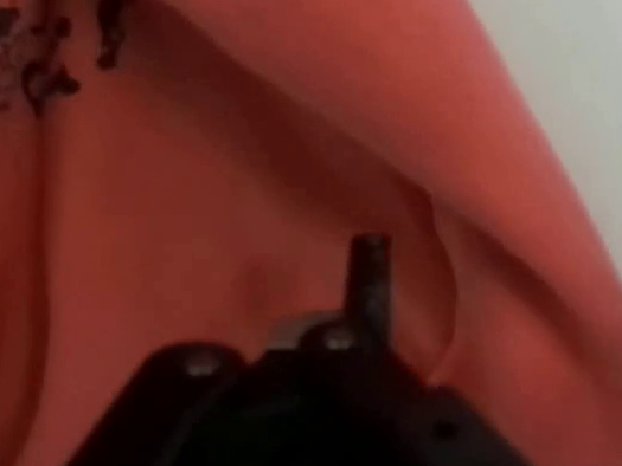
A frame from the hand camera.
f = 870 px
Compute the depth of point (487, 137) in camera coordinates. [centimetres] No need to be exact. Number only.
15
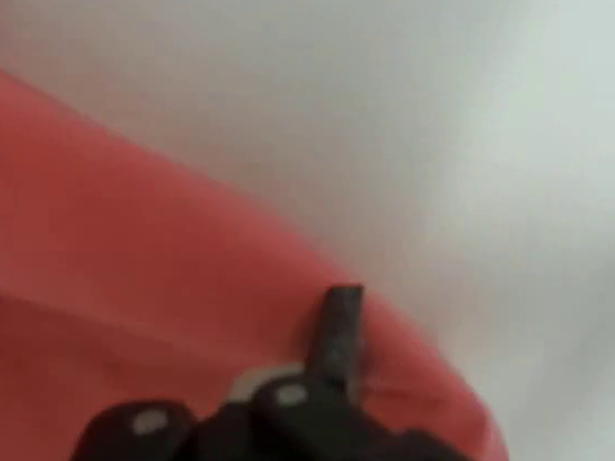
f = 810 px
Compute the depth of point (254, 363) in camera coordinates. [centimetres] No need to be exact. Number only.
17
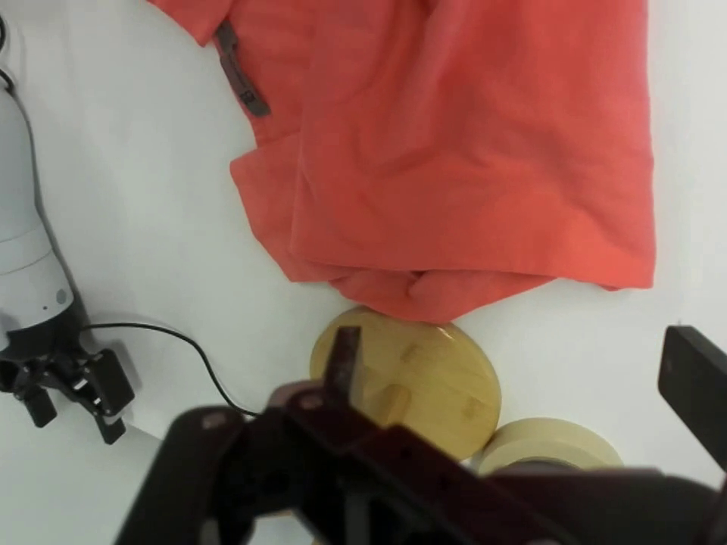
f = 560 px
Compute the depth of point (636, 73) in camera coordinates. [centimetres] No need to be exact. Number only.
28
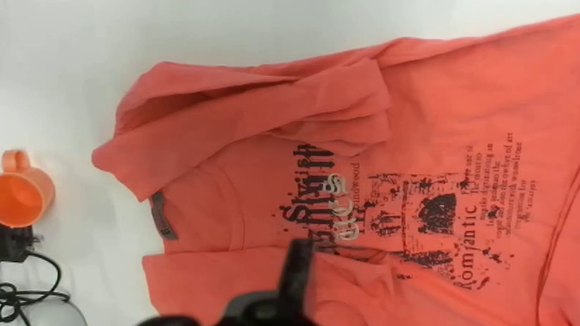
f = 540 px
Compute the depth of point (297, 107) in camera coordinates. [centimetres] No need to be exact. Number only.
48
